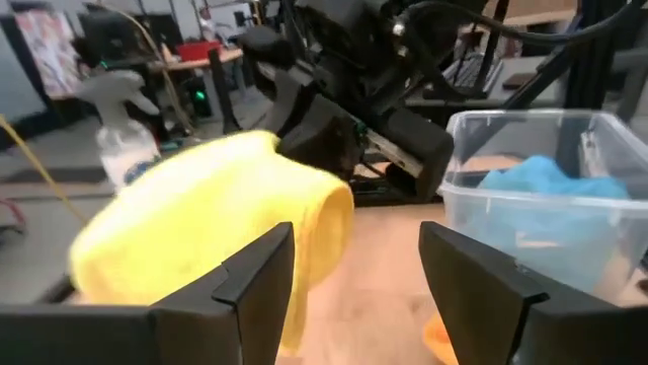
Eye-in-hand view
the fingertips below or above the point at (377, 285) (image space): Above.
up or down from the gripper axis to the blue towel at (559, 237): Down.
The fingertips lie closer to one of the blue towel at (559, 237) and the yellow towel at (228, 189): the yellow towel.
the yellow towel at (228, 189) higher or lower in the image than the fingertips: Higher.
